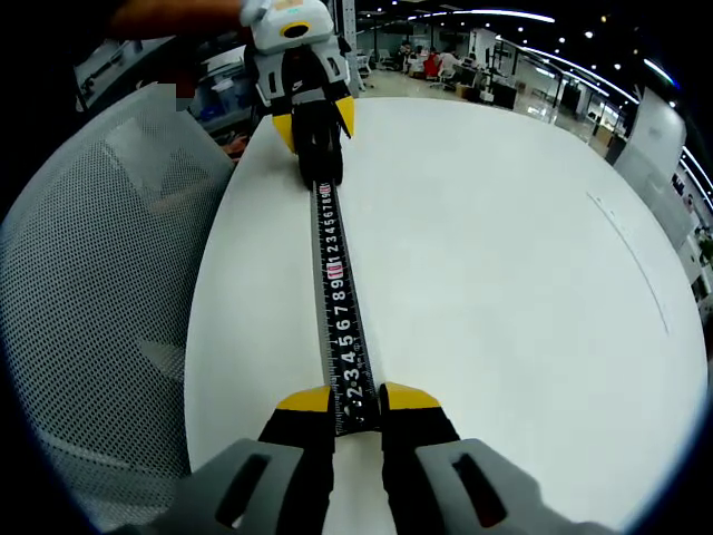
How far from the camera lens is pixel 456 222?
0.654ft

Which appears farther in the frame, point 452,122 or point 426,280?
point 452,122

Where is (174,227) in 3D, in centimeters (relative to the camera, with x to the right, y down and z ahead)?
(-20.2, -5.2, 19.5)

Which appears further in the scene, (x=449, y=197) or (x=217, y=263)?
(x=449, y=197)

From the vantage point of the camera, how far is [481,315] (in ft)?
0.48

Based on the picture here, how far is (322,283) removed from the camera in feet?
0.51

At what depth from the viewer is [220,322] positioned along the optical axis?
0.15m

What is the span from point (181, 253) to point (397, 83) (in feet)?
16.38

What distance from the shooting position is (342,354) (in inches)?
4.82

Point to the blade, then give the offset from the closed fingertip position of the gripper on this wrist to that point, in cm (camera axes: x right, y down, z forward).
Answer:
[334,280], offset (-2.0, -5.9, 3.0)

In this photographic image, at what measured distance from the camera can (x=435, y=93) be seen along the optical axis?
302.2 centimetres

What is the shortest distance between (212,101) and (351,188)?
1.23 metres

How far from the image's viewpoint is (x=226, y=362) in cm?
13.4

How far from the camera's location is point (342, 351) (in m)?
0.12

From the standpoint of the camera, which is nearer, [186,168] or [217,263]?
[217,263]

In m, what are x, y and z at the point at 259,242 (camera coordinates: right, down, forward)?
(-0.089, -0.030, 0.195)

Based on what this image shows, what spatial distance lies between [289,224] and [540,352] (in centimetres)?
23.4

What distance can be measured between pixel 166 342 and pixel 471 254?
268 mm
